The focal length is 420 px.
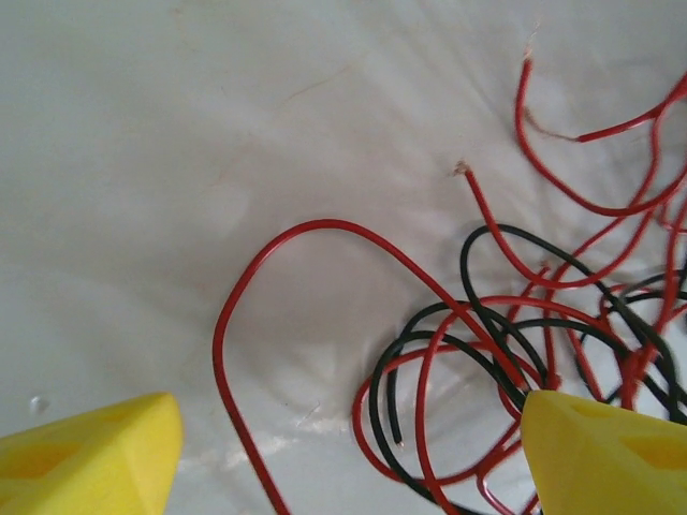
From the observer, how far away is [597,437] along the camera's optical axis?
0.069 meters

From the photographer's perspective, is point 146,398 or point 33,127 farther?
point 33,127

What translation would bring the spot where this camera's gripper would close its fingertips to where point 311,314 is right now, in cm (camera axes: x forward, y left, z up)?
(5.7, 1.3, 1.4)

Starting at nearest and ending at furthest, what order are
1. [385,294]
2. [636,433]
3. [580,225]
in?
[636,433] < [385,294] < [580,225]

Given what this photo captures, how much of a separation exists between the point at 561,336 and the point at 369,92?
13.5 centimetres

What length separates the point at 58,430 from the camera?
0.243 ft

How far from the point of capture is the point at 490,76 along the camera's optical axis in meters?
0.176

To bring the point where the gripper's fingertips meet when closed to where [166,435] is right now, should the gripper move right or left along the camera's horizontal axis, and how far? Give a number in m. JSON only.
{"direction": "left", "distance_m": 0.039}

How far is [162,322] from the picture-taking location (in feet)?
0.444

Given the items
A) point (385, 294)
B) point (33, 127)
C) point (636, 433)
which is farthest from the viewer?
point (385, 294)

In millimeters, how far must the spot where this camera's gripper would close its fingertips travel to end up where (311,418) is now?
63

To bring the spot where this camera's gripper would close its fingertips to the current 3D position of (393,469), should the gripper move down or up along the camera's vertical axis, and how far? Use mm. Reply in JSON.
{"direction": "down", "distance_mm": 40}

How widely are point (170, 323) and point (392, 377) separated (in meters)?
0.081

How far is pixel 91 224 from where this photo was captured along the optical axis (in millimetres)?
129

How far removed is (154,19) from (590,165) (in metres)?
0.188

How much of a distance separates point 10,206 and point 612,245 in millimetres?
237

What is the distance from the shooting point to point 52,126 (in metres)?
0.126

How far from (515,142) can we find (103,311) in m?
0.170

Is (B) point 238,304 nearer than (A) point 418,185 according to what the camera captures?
Yes

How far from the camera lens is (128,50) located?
0.435 ft

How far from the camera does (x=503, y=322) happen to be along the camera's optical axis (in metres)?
0.166

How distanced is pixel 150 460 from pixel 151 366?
0.058 metres

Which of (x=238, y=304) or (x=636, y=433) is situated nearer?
(x=636, y=433)

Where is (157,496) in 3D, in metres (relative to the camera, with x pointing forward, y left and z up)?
(0.084, 0.038, -0.048)

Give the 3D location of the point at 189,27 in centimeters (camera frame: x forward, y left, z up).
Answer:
(13.8, 5.1, 7.6)

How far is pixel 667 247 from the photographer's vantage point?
0.210 m

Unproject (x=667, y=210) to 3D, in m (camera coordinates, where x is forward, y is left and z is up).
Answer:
(0.209, -0.162, 0.023)
